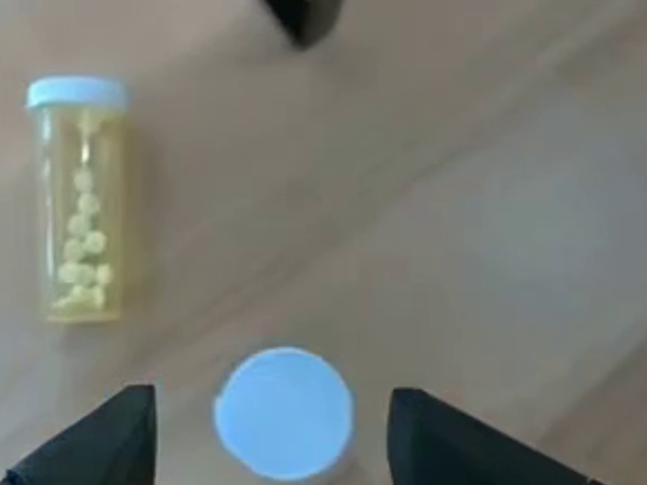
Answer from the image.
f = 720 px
The yellow bottle seen at (74, 103) width?
Looks like 24 millimeters.
What is the distance between the camera and the yellow bottle seen at (74, 103)?
Around 197 millimeters.
Can you estimate how long the yellow bottle seen at (74, 103) is?
Around 68 millimeters, longest side.
